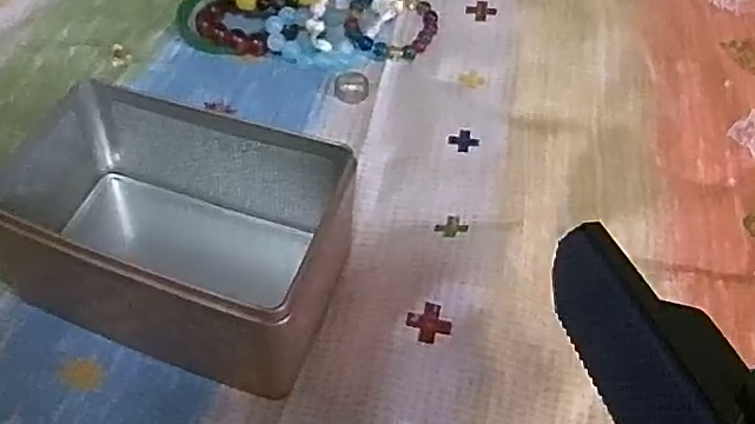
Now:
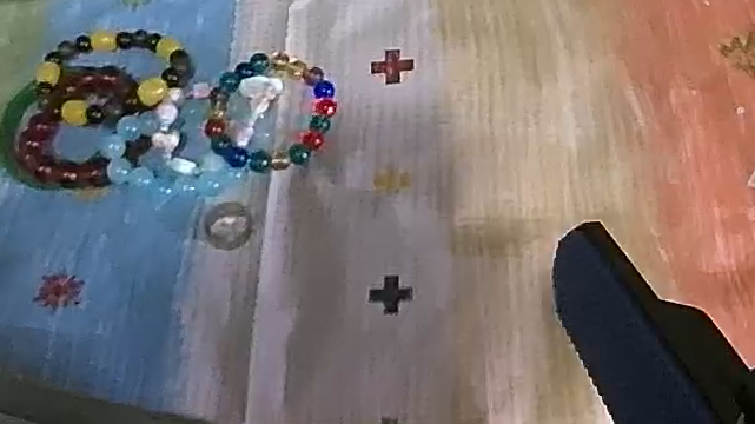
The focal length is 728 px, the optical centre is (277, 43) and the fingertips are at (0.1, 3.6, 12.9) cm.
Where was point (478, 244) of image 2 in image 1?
[528, 125]
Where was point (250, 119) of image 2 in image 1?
[377, 22]
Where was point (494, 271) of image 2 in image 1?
[537, 141]
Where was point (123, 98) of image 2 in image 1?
out of view
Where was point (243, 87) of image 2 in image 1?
[374, 3]
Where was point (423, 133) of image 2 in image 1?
[498, 55]
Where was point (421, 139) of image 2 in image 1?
[495, 58]
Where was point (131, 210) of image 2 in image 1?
[279, 70]
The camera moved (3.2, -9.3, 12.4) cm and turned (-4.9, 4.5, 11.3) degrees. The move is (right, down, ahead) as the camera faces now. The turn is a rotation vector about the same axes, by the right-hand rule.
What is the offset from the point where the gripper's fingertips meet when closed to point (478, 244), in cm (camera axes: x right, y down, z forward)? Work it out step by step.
In image 1: (528, 125)
Lens distortion: noticeable, but triangulation still works here
Without the rotation = (528, 125) rotated by (4.9, -4.5, -11.3) degrees = (470, 18)
Disparity in y = 18 - 244 = -226 px
Pixels from centre = 18 - 43 = -25 px
Depth = (focal length · move down - pixels from centre · move ahead) / disparity = (728 · (-9.3) - (-25) · 12.4) / (-226) = (-6770.4 - (-310)) / (-226) = -6460.4 / (-226) = 28.6 cm
Right of the camera ≈ 8.4 cm
Down from the camera ≈ 8.4 cm
From the fingertips = (right, down, depth) - fingertips = (8.4, 8.4, 28.6) - (0.1, 3.6, 12.9) = (8.3, 4.8, 15.7) cm
Between the fingers? no
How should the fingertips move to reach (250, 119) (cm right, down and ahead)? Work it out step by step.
In image 1: (377, 22)
Lens distortion: small
Without the rotation = (377, 22) rotated by (4.9, -4.5, -11.3) degrees = (308, -53)
Disparity in y = -53 - 119 = -172 px
Pixels from centre = -53 - 43 = -96 px
Depth = (focal length · move down - pixels from centre · move ahead) / disparity = (728 · (-9.3) - (-96) · 12.4) / (-172) = (-6770.4 - (-1190.4)) / (-172) = -5580 / (-172) = 32.4 cm
Right of the camera = (x - centre x) · depth / focal length = (250 - 277) · 32.4 / 728 = -1.2 cm
Down from the camera = (y - centre y) · depth / focal length = (119 - 43) · 32.4 / 728 = 3.4 cm
From the fingertips = (right, down, depth) - fingertips = (-1.2, 3.4, 32.4) - (0.1, 3.6, 12.9) = (-1.3, -0.2, 19.5) cm
Between the fingers? no
